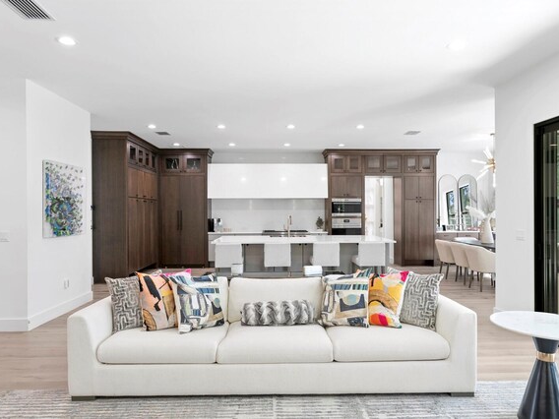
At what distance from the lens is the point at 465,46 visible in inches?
133

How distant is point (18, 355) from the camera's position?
367 centimetres

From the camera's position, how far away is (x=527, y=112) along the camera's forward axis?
13.4 ft

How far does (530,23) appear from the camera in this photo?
295 centimetres

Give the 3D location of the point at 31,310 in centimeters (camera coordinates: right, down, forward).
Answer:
(-276, 112, 448)

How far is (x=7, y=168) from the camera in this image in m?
4.42

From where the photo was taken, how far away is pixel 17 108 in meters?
4.40

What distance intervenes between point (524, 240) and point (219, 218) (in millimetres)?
6418

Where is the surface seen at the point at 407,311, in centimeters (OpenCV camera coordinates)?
(100, 79, 303)

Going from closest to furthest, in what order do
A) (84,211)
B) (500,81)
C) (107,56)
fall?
(107,56)
(500,81)
(84,211)

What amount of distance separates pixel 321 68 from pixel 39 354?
3.79 meters

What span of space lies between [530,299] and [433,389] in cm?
212

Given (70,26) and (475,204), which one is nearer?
(70,26)

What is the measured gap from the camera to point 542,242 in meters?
3.89

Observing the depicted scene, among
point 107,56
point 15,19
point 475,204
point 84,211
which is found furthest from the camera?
point 475,204

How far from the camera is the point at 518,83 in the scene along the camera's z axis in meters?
4.20

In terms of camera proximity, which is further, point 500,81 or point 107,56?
point 500,81

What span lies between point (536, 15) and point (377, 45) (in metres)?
1.18

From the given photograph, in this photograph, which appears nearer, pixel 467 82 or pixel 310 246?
pixel 467 82

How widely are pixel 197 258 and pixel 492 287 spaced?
5771 millimetres

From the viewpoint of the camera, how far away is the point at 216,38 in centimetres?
327

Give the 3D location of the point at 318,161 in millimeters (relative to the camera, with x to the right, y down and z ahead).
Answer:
(909, -1110, 9145)

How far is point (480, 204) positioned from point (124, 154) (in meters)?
7.80
